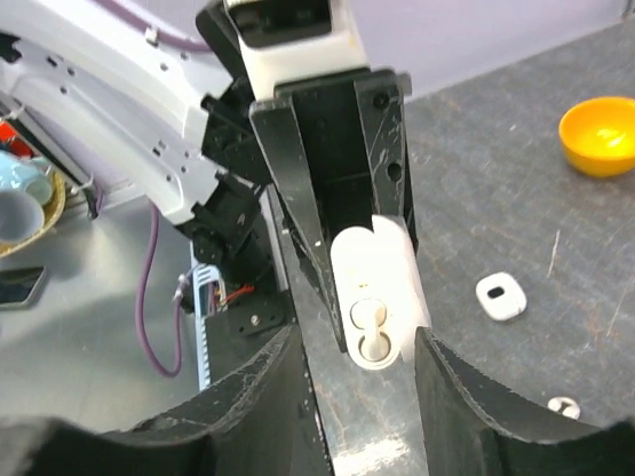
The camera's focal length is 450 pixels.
[request] what length is the case
Tell me briefly.
[reply] The physical length of the case comes to roughly 63 millimeters.
[request] Would you say the case is wider than 91 millimeters?
[reply] no
